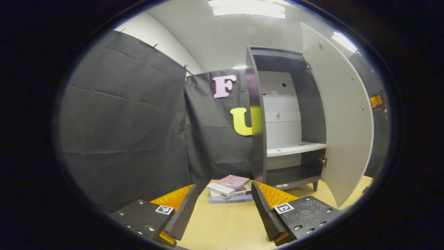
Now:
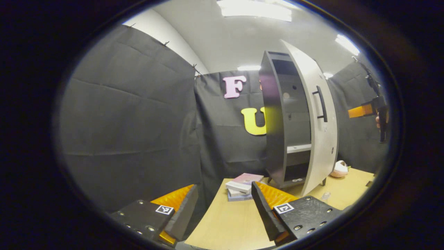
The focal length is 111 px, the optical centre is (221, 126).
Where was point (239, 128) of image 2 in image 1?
[228, 129]
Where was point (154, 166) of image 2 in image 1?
[141, 166]
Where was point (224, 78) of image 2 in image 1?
[214, 78]
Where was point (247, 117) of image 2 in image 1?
[237, 117]
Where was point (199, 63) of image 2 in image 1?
[193, 63]
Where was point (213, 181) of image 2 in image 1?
[202, 181]
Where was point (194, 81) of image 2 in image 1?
[184, 81]
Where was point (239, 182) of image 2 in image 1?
[222, 184]
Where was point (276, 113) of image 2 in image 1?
[259, 113]
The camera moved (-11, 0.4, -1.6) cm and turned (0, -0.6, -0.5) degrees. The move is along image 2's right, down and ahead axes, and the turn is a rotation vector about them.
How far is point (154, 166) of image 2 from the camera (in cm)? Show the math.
Match in image 1: (141, 166)
Lens distortion: too large to triangulate
Depth by eye ≈ 61.7 cm
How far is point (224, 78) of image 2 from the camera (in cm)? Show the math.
Match in image 1: (214, 78)
Lens distortion: too large to triangulate
Depth by eye ≈ 136.4 cm
